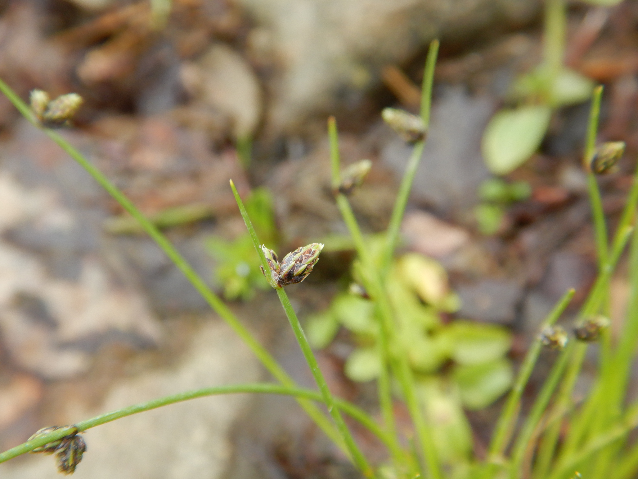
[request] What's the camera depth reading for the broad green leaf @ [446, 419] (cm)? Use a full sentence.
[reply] Along the camera's viewing axis, the broad green leaf @ [446, 419] is 6 centimeters out.
